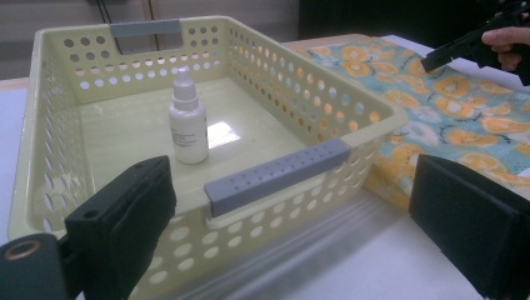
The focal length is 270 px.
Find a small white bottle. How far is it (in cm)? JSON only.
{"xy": [188, 128], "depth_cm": 22.4}
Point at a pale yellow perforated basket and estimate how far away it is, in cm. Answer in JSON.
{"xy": [38, 163], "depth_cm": 12.9}
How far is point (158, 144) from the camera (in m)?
0.27
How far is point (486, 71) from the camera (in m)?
0.49
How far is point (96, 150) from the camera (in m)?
0.26
